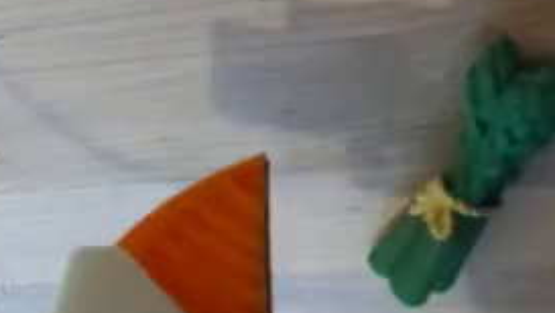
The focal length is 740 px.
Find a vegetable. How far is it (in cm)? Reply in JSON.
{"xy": [474, 173], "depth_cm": 23.1}
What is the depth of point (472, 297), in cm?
28.2
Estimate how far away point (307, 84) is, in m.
0.25
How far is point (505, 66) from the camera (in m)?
0.22
